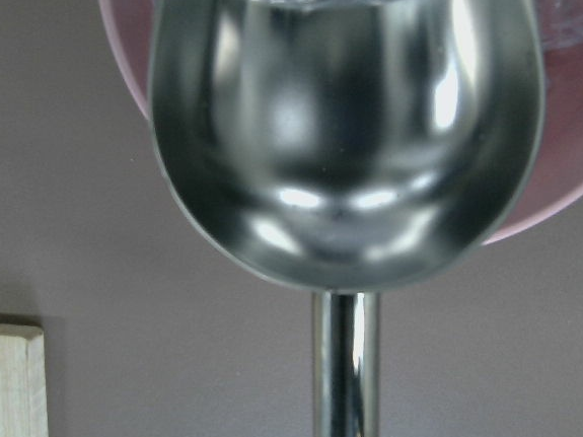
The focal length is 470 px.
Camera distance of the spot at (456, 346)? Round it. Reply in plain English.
The depth is 27 centimetres.

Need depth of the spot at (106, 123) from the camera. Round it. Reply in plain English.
25 centimetres.

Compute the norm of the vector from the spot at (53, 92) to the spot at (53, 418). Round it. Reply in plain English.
I'd say 19 centimetres.

